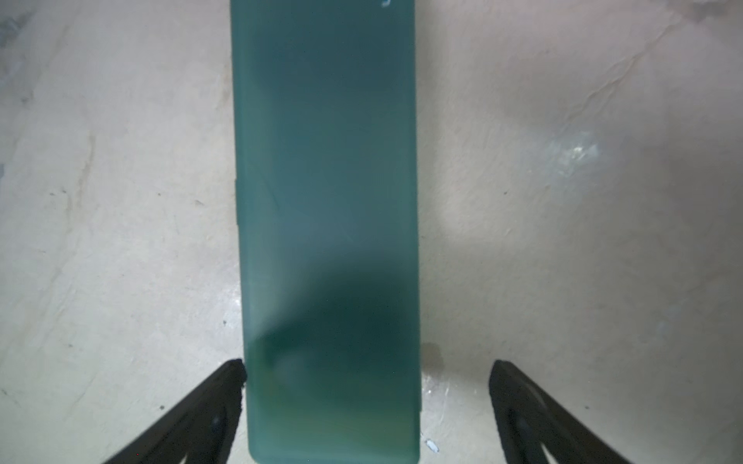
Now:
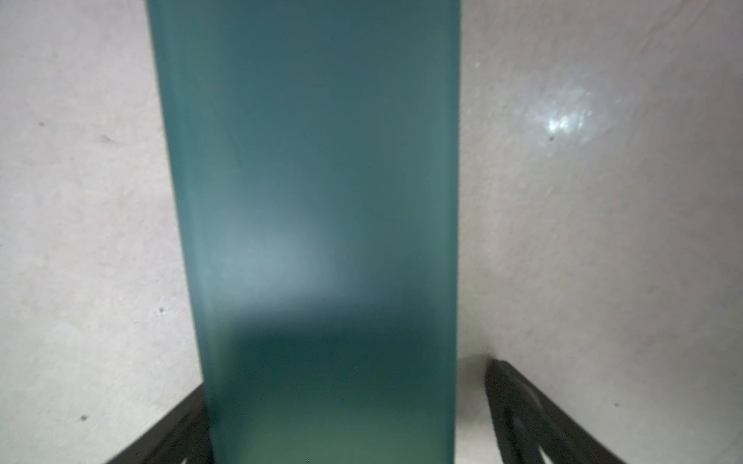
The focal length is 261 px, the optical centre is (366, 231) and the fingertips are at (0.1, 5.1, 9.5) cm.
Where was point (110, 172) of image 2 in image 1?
[198, 224]
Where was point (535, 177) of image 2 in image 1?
[496, 221]
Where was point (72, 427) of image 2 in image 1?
[153, 415]
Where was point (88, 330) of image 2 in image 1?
[172, 337]
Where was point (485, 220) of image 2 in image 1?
[460, 253]
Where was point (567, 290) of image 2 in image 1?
[531, 307]
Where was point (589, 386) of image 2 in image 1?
[560, 390]
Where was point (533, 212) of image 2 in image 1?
[496, 246]
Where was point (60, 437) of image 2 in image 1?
[143, 423]
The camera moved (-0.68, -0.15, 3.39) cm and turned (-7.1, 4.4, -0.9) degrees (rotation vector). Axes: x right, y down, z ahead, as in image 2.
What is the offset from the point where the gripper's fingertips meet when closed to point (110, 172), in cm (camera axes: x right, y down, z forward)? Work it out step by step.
Same point in image 1: (198, 224)
Lens distortion: small
Without the rotation = (198, 224) rotated by (7.1, -4.4, 0.9) degrees = (166, 187)
Shift in x = 166 − 110 = 56 px
Pixels from centre = 166 − 366 = -200 px
Depth = (focal length × move right − pixels from centre × move ahead) / shift = (261 × (-0.68) − (-200) × 3.39) / 56 = (-177.48 − (-678)) / 56 = 500.52 / 56 = 8.9 cm
Right of the camera = (x − centre x) × depth / focal length = (110 − 366) × 8.9 / 261 = -8.7 cm
Down from the camera = (y − centre y) × depth / focal length = (172 − 231) × 8.9 / 261 = -2.0 cm
From the fingertips = (right, down, depth) − fingertips = (-8.7, -2.0, 8.9) − (0.1, 5.1, 9.5) = (-8.8, -7.1, -0.6) cm
Between the fingers? no
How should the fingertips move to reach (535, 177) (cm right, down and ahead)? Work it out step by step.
Same point in image 1: (496, 221)
Lens distortion: small
Without the rotation = (496, 221) rotated by (7.1, -4.4, 0.9) degrees = (474, 191)
Shift in x = 474 − 535 = -61 px
Pixels from centre = 474 − 366 = 108 px
Depth = (focal length × move right − pixels from centre × move ahead) / shift = (261 × (-0.68) − 108 × 3.39) / (-61) = (-177.48 − 366.12) / (-61) = -543.6 / (-61) = 8.9 cm
Right of the camera = (x − centre x) × depth / focal length = (535 − 366) × 8.9 / 261 = 5.8 cm
Down from the camera = (y − centre y) × depth / focal length = (177 − 231) × 8.9 / 261 = -1.8 cm
From the fingertips = (right, down, depth) − fingertips = (5.8, -1.8, 8.9) − (0.1, 5.1, 9.5) = (5.7, -6.9, -0.6) cm
Between the fingers? no
